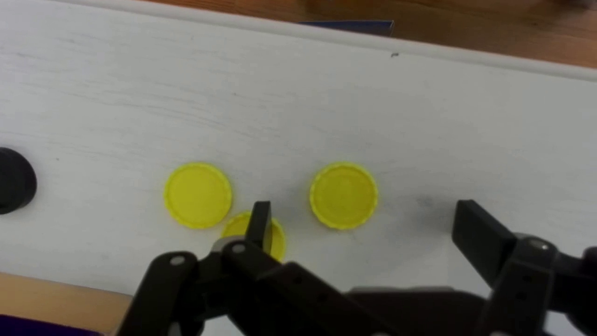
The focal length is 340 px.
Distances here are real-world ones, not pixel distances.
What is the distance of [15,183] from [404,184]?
184 mm

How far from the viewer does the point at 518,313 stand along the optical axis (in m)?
0.08

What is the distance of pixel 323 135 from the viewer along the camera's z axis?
0.16 metres

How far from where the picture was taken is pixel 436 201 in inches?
6.46

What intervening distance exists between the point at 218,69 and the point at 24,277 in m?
0.14

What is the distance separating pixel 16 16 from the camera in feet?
0.50

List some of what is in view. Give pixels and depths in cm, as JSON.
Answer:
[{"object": "yellow chip", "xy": [344, 195], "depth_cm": 16.1}]

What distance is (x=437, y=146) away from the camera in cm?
15.9

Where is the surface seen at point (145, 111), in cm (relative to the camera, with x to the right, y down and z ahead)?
(-7.2, -2.7, 15.9)

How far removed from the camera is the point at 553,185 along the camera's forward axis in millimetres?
161

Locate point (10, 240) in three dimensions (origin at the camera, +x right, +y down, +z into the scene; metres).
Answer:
(-0.145, 0.035, 0.172)

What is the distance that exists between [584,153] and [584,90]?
28 mm

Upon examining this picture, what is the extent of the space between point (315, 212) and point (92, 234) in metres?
0.11

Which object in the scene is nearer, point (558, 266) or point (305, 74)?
point (558, 266)

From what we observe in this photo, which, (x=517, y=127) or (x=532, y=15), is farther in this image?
(x=532, y=15)

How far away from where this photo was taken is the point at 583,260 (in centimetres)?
11.3

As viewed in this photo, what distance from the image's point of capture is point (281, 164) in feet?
0.53

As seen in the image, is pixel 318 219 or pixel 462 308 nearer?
pixel 462 308
